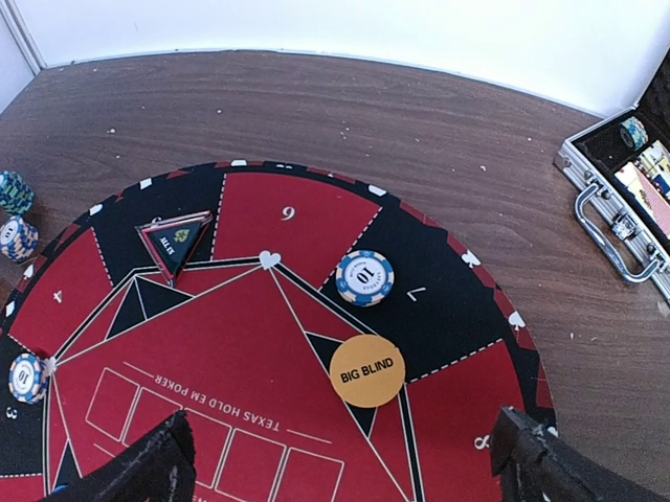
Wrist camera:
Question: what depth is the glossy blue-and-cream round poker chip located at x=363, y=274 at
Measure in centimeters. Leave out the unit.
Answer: 24.5

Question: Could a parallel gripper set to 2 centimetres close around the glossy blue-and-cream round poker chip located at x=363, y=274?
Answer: no

